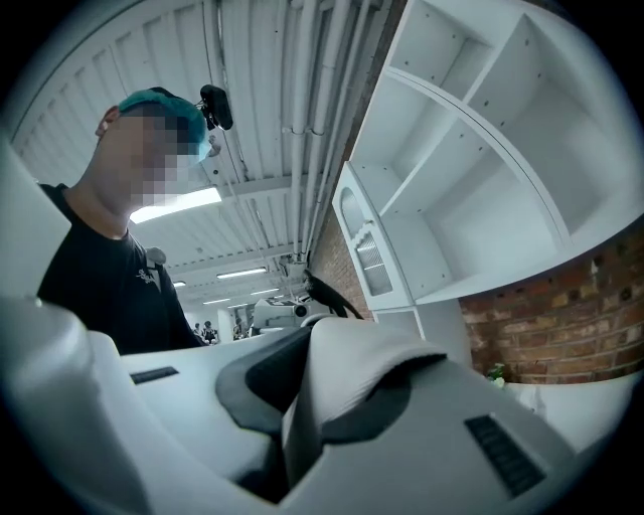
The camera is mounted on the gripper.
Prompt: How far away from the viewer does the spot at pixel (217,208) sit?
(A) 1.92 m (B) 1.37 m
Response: A

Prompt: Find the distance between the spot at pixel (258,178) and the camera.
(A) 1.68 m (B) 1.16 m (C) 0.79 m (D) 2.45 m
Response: A

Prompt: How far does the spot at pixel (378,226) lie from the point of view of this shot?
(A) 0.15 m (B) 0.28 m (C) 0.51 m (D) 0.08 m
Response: C

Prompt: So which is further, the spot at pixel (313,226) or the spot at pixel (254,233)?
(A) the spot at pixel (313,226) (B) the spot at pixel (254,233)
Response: B

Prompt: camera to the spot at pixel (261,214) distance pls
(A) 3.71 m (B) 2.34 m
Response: B

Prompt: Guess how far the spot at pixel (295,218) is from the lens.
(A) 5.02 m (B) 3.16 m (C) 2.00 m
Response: C

